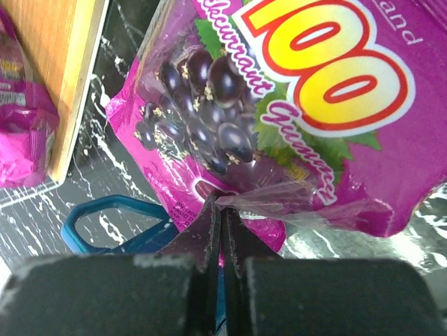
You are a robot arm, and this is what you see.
Query: What depth does the camera see the loose purple bag @ [305, 99] at? Give it in m. Format: JSON
Result: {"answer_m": 0.092}
Query: Which of the two, the surface at [378, 95] or the surface at [6, 201], is further from the camera? Format: JSON
Result: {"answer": "surface at [6, 201]"}
Query: In terms of depth, which comes first from the camera: the surface at [1, 258] or the surface at [229, 15]? Format: JSON
Result: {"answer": "surface at [229, 15]"}
Query: What's the straight distance from the surface at [121, 13] over to the loose purple bag @ [305, 99]? Give it in m. Format: JSON
Result: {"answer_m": 0.196}
Query: Work out how far the surface at [177, 120] is from the camera's viewpoint. Give it in m. Format: JSON
Result: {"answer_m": 0.122}
